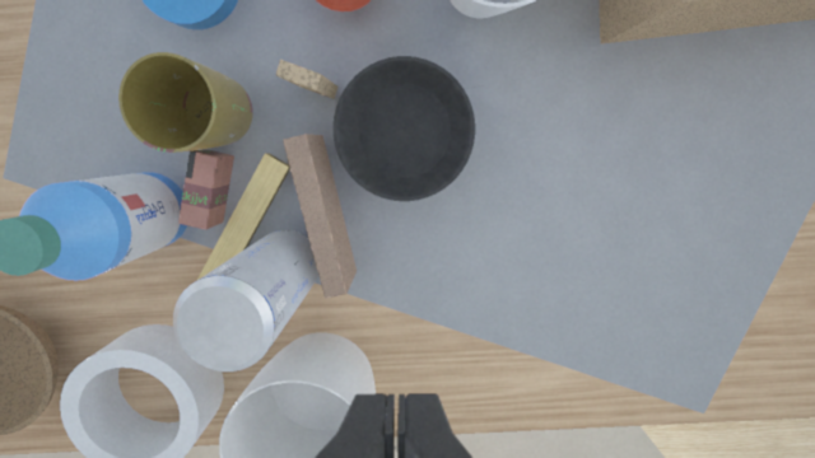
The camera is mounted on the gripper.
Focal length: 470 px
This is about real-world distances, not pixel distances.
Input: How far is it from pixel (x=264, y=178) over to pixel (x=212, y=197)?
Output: About 1.6 in.
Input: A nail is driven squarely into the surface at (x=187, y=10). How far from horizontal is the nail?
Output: About 90°.
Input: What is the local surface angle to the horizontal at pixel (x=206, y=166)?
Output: About 0°.
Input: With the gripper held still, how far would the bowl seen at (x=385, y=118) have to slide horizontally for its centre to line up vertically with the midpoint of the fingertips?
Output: About 3.0 in.
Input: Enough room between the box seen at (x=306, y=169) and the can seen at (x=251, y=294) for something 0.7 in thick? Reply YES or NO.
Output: NO.
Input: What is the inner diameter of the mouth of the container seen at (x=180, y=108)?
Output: About 2.1 in.
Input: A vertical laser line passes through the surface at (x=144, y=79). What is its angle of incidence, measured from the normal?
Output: About 88°.
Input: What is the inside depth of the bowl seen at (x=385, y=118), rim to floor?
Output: About 1.1 in.
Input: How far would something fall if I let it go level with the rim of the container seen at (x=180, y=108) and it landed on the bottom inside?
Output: About 2.9 in.
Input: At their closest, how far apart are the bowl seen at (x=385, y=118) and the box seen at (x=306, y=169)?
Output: About 0.5 in.
